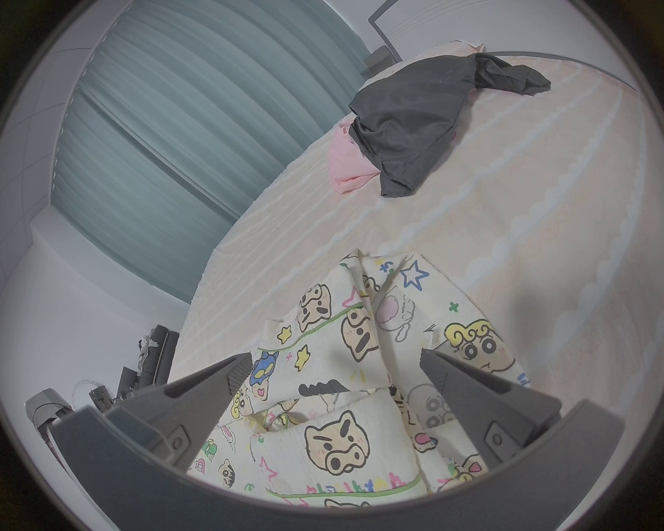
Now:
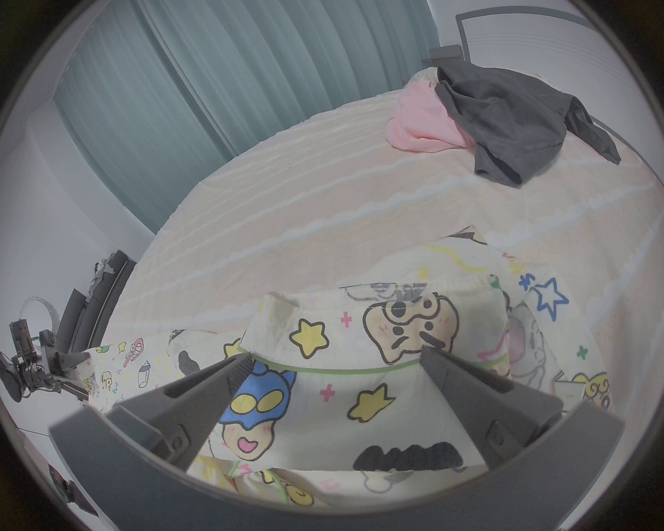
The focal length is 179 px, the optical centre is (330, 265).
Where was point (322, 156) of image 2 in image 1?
[295, 213]
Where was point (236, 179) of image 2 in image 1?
[243, 243]
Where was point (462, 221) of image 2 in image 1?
[367, 242]
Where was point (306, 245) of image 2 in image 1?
[290, 286]
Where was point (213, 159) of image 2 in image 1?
[221, 226]
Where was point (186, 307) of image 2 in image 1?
[232, 345]
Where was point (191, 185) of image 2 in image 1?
[207, 252]
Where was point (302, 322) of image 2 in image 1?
[283, 328]
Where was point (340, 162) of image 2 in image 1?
[305, 217]
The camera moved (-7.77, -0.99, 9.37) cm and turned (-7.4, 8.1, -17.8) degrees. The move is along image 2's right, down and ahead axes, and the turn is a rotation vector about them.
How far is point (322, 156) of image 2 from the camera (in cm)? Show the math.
In image 1: (295, 213)
Lens distortion: too large to triangulate
Depth ≈ 30.4 cm
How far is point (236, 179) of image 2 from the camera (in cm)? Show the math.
In image 1: (243, 243)
Lens distortion: too large to triangulate
Depth ≈ 48.3 cm
